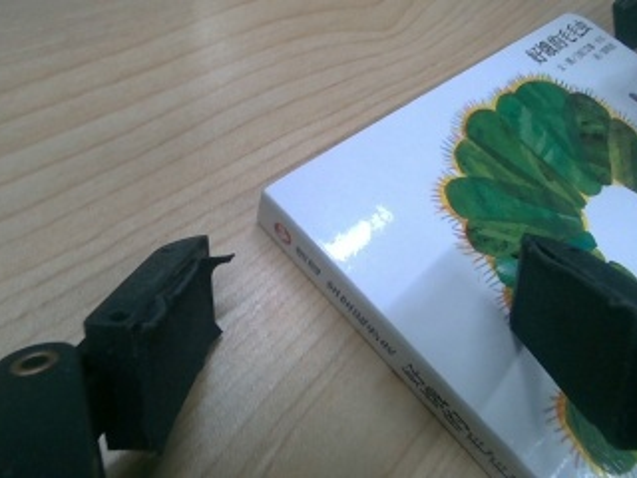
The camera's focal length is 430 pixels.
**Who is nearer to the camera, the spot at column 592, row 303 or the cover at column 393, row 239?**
spot at column 592, row 303

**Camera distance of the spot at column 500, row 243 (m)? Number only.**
0.116

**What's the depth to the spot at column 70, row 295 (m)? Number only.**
0.102

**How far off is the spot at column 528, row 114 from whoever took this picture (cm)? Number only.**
14.6

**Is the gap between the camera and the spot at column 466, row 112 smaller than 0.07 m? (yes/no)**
No.

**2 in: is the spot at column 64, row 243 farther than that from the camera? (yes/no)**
Yes.

